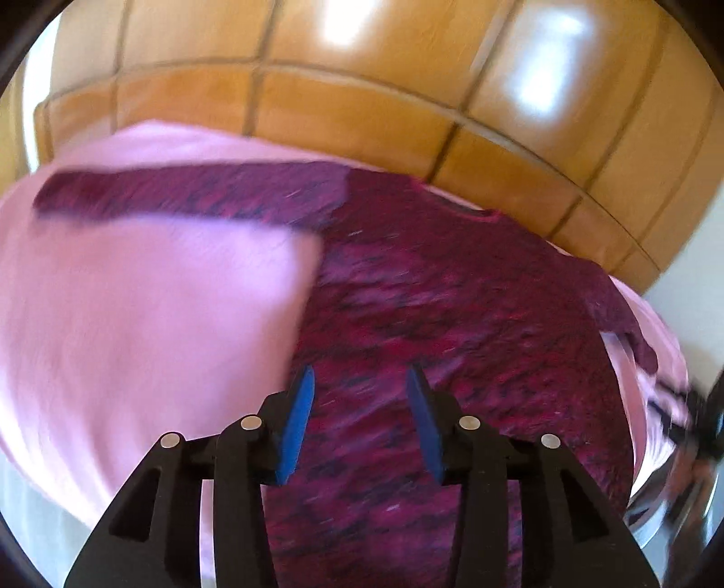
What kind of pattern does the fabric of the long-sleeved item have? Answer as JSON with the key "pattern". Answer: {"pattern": "mottled"}
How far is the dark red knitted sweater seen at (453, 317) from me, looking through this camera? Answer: 9 inches
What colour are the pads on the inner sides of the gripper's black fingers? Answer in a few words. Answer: blue
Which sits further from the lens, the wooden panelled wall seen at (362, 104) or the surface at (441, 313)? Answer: The wooden panelled wall seen at (362, 104)
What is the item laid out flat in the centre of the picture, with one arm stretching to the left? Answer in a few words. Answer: a long-sleeved top
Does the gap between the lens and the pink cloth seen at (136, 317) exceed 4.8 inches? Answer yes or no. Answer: Yes
